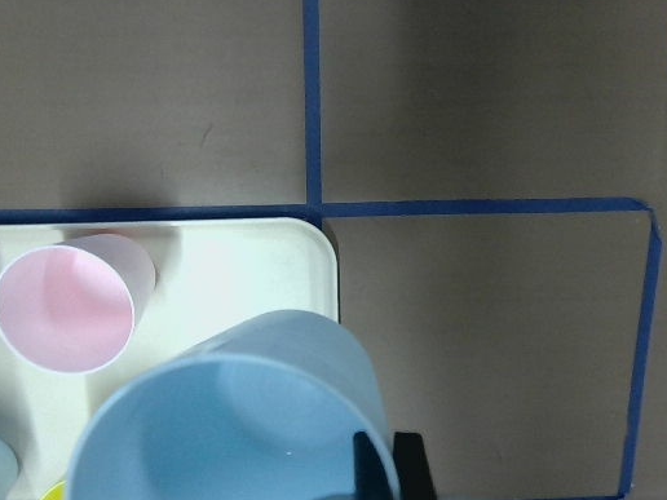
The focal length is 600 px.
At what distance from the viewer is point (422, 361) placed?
0.453 meters

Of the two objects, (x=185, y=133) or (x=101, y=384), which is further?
(x=101, y=384)

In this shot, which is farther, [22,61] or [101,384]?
[101,384]

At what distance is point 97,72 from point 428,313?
0.285m

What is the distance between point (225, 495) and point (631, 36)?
0.390 m

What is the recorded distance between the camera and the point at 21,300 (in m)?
0.367

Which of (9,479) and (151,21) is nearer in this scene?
(151,21)

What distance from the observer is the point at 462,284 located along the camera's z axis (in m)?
0.440

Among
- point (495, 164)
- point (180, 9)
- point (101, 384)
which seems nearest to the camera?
point (180, 9)

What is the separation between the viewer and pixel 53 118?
0.408m

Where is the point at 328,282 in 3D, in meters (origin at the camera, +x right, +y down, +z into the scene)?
(-0.003, 0.024, 0.435)

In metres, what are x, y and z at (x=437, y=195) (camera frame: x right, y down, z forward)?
(0.074, -0.039, 0.425)

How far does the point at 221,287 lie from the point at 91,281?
89mm

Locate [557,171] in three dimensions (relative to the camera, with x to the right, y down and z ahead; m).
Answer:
(0.160, -0.056, 0.423)

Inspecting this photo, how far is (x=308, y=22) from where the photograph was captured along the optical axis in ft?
1.303

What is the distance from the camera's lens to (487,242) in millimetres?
434

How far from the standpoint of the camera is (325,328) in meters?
0.189

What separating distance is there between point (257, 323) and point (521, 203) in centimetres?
29.4

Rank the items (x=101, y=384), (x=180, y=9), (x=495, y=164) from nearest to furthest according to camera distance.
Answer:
(x=180, y=9) < (x=495, y=164) < (x=101, y=384)

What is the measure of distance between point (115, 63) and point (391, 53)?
0.184m

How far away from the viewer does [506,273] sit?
43.9 cm

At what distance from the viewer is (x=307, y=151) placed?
0.417 m

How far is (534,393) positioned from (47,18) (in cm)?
43.7
